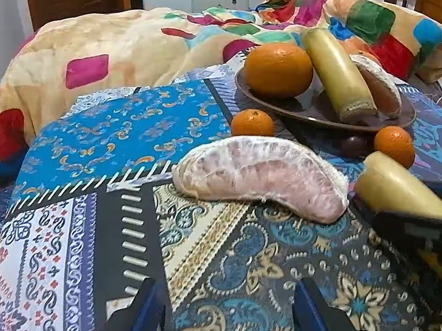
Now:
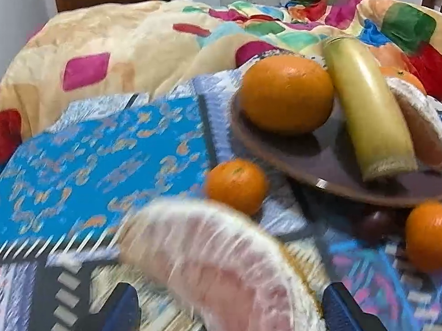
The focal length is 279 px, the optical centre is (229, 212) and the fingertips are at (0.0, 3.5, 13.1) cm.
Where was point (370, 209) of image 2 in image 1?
[348, 135]
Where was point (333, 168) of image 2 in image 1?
[317, 114]
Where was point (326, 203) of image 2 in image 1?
[317, 138]
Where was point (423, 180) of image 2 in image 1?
[384, 122]
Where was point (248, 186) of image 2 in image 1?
[263, 122]
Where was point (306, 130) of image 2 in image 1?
[295, 93]
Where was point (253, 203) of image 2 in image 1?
[268, 133]
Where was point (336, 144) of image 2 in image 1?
[318, 103]
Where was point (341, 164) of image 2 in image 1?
[322, 113]
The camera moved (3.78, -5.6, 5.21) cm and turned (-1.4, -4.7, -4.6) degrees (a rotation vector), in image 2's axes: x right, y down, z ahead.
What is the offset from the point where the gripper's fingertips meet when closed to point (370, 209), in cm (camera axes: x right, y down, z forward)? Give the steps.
Same point in image 1: (348, 135)
Lens distortion: too large to triangulate
Depth: about 13.7 cm
Right of the camera: about 7.6 cm
Down from the camera: about -0.2 cm
From the fingertips = (right, down, depth) - fingertips = (7.6, -0.2, 13.7) - (0.0, 3.5, 13.1) = (7.6, -3.7, 0.6) cm
Would the fingertips close on that exact spot? no
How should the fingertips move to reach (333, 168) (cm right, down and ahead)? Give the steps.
Same point in image 1: (317, 114)
Lens distortion: too large to triangulate
Depth: about 17.0 cm
Right of the camera: about 6.7 cm
Down from the camera: about -2.9 cm
From the fingertips = (right, down, depth) - fingertips = (6.7, -2.9, 17.0) - (0.0, 3.5, 13.1) = (6.7, -6.4, 3.9) cm
Would the fingertips close on that exact spot? no
